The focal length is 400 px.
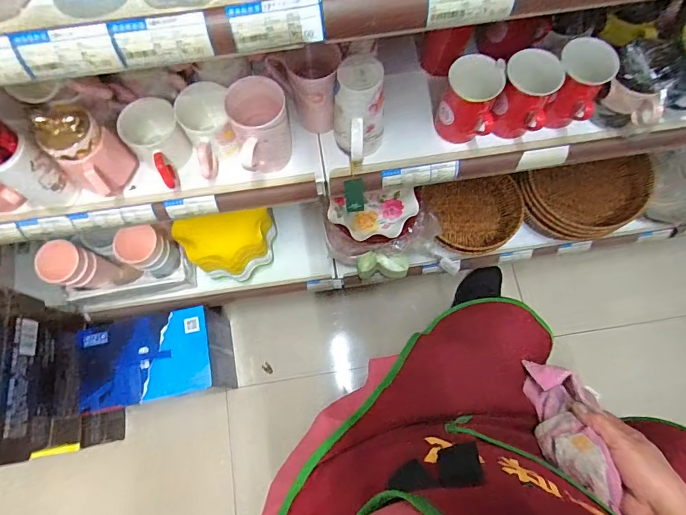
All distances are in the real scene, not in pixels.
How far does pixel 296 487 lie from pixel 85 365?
0.672m

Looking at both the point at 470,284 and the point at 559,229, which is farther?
the point at 470,284

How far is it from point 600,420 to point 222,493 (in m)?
0.839

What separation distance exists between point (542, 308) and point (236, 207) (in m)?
1.323

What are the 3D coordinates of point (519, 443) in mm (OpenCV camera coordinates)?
(202, 213, 446)

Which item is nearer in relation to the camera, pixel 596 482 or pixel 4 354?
pixel 596 482

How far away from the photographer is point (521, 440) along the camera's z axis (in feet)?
1.470

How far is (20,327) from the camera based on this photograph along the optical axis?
65.1cm

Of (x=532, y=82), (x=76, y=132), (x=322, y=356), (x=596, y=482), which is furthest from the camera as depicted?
(x=322, y=356)

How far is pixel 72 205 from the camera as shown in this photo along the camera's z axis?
2.049 feet

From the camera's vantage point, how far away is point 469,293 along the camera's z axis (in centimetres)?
106.7

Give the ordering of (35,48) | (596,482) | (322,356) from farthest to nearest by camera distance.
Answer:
(322,356)
(596,482)
(35,48)

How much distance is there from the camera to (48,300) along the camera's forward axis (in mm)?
987

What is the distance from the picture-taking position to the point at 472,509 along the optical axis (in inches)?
10.04

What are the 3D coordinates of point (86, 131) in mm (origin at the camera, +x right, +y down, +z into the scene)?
(-347, -169, 549)

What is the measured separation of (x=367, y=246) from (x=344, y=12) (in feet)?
1.674

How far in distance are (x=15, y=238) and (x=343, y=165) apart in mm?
546

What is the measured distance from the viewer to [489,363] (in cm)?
49.8

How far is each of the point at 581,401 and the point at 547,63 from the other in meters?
0.461

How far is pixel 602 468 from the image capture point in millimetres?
391

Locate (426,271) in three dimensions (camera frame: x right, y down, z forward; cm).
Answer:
(19.3, 3.4, 92.1)

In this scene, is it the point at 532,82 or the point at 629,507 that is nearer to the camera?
the point at 629,507

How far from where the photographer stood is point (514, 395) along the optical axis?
486 millimetres
